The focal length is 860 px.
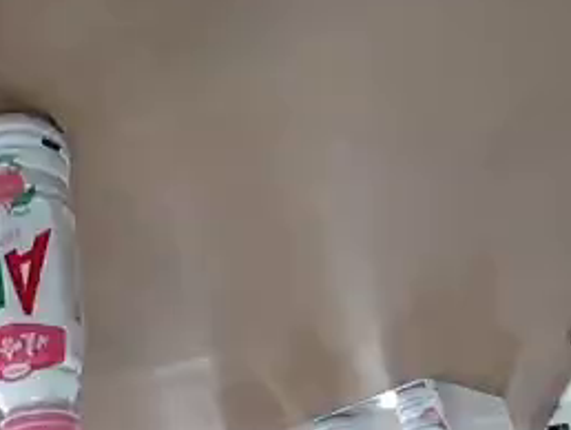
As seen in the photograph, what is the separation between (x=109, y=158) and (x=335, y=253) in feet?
0.852

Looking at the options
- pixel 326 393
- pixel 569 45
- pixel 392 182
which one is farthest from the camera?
pixel 326 393

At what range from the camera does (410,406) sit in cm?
114.9

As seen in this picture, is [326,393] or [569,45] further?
[326,393]

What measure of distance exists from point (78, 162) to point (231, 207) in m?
0.136

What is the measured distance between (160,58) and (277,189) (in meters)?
0.178

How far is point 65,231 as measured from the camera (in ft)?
1.565

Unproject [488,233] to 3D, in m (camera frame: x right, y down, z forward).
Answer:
(0.173, 0.019, 0.782)

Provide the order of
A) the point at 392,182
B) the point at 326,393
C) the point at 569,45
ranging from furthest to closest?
the point at 326,393 > the point at 392,182 > the point at 569,45

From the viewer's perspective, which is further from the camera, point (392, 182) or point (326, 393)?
point (326, 393)

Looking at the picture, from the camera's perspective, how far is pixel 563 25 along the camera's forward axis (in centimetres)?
54.4

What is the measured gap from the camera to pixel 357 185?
658mm

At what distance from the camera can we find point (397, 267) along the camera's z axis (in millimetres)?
805

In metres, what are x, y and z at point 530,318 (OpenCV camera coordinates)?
(0.272, 0.119, 1.007)

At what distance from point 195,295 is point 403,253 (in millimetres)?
187

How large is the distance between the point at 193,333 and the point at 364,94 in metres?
0.371

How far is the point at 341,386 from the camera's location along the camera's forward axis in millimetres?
1106

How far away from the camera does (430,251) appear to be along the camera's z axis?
0.790 m

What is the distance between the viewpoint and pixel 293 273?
77.3 cm

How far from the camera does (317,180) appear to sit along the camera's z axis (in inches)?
25.12

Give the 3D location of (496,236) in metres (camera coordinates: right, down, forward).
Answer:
(0.182, 0.021, 0.791)

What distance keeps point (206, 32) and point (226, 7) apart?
0.020m
